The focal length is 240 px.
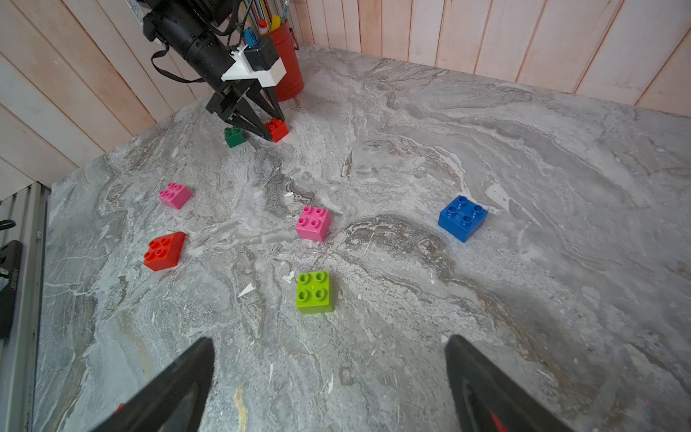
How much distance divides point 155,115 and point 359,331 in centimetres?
69.9

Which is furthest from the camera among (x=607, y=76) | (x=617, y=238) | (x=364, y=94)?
(x=364, y=94)

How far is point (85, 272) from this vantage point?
1.137ft

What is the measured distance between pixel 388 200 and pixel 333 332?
0.159m

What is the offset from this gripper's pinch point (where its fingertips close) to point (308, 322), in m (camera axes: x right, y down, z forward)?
(-0.024, 0.049, 0.141)

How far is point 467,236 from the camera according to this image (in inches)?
9.54

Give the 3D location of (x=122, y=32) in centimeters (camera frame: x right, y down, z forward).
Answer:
(-44.5, -35.7, 51.1)

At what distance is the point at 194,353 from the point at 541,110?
18.22 inches

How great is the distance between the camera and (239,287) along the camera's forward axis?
27.6 centimetres

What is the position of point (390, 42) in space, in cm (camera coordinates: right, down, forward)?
(12.7, -34.4, 52.2)

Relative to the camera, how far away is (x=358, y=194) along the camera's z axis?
0.322 meters

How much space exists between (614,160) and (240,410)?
447 mm

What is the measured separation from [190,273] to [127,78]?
0.520m

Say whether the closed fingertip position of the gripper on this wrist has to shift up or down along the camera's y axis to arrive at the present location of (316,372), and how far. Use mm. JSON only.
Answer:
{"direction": "down", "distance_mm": 78}

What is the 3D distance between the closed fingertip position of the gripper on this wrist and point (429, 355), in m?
0.143

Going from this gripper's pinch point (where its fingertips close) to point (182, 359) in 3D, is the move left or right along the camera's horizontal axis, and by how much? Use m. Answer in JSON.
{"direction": "left", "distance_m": 0.050}

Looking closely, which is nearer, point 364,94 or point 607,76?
point 607,76

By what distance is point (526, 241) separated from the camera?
236 mm

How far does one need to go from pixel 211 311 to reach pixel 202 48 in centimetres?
32.7

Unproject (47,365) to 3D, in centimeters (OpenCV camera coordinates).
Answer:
(-32.0, 16.1, 27.1)

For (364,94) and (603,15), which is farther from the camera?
(364,94)

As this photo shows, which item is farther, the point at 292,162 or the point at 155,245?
the point at 292,162

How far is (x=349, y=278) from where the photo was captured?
0.254 meters

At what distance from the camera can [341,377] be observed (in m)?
0.203

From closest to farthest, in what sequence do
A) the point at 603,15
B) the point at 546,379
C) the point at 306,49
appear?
1. the point at 546,379
2. the point at 603,15
3. the point at 306,49

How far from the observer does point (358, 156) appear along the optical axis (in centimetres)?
36.6

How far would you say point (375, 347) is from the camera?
210 mm
